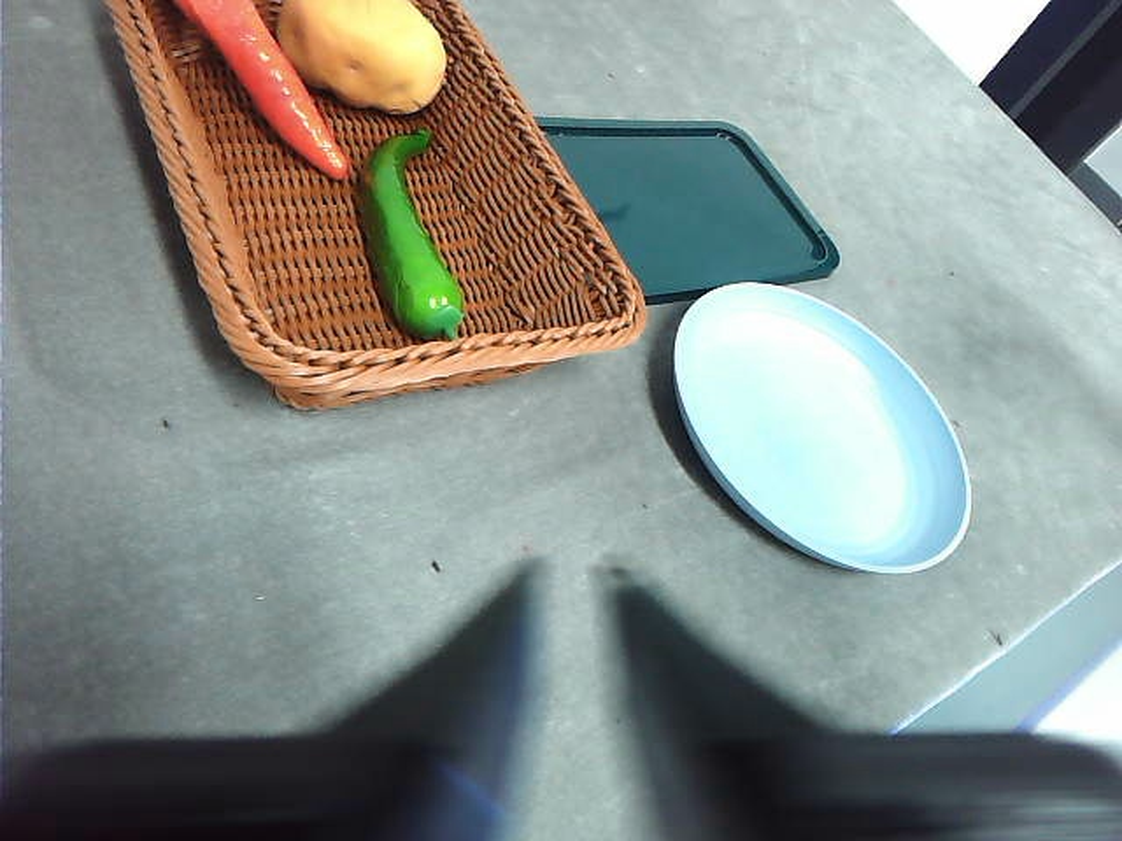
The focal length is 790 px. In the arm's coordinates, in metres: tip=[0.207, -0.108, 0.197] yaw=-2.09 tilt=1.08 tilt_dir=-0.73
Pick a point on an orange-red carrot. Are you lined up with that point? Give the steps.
Orange-red carrot: pixel (267, 72)
Going straight down, the gripper lands at: (372, 832)
Offset right in the image ≈ -0.111 m
Offset up in the image ≈ 0.312 m
Image right, in the arm's axes = (cos(yaw), sin(yaw)) = (cos(-2.09), sin(-2.09)) = (-0.496, -0.868)
Image up, in the arm's axes = (-sin(yaw), cos(yaw)) = (0.868, -0.496)
Move = offset right × image right + offset up × image up = -0.111 × (-0.496, -0.868) + 0.312 × (0.868, -0.496) = (0.326, -0.058) m
Target = tip + move = (0.207, -0.108) + (0.326, -0.058) = (0.533, -0.166) m
Distance to move = √(0.326² + (-0.058)²) = 0.331 m
Lined up (within 0.02 m)? 0.331 ≥ 0.02, so no
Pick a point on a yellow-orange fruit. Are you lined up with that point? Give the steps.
Yellow-orange fruit: pixel (365, 51)
Going straight down, the gripper lands at: (372, 832)
Offset right in the image ≈ -0.071 m
Offset up in the image ≈ 0.351 m
Image right, in the arm's axes = (cos(yaw), sin(yaw)) = (cos(-2.09), sin(-2.09)) = (-0.496, -0.868)
Image up, in the arm's axes = (-sin(yaw), cos(yaw)) = (0.868, -0.496)
Move = offset right × image right + offset up × image up = -0.071 × (-0.496, -0.868) + 0.351 × (0.868, -0.496) = (0.340, -0.112) m
Target = tip + move = (0.207, -0.108) + (0.340, -0.112) = (0.547, -0.220) m
Distance to move = √(0.340² + (-0.112)²) = 0.358 m
Lined up (within 0.02 m)? 0.358 ≥ 0.02, so no
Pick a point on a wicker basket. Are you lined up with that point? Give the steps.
Wicker basket: pixel (579, 228)
Going straight down, the gripper lands at: (372, 832)
Offset right in the image ≈ 0.051 m
Offset up in the image ≈ 0.270 m
Image right, in the arm's axes = (cos(yaw), sin(yaw)) = (cos(-2.09), sin(-2.09)) = (-0.496, -0.868)
Image up, in the arm's axes = (-sin(yaw), cos(yaw)) = (0.868, -0.496)
Move = offset right × image right + offset up × image up = 0.051 × (-0.496, -0.868) + 0.270 × (0.868, -0.496) = (0.209, -0.178) m
Target = tip + move = (0.207, -0.108) + (0.209, -0.178) = (0.416, -0.286) m
Distance to move = √(0.209² + (-0.178)²) = 0.275 m
Lined up (within 0.02 m)? 0.275 ≥ 0.02, so no
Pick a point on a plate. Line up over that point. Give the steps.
Plate: pixel (823, 430)
Going straight down, the gripper lands at: (372, 832)
Offset right in the image ≈ 0.234 m
Offset up in the image ≈ 0.237 m
Image right, in the arm's axes = (cos(yaw), sin(yaw)) = (cos(-2.09), sin(-2.09)) = (-0.496, -0.868)
Image up, in the arm's axes = (-sin(yaw), cos(yaw)) = (0.868, -0.496)
Move = offset right × image right + offset up × image up = 0.234 × (-0.496, -0.868) + 0.237 × (0.868, -0.496) = (0.090, -0.321) m
Target = tip + move = (0.207, -0.108) + (0.090, -0.321) = (0.297, -0.429) m
Distance to move = √(0.090² + (-0.321)²) = 0.333 m
Lined up before moving (within 0.02 m)? 0.333 ≥ 0.02, so no
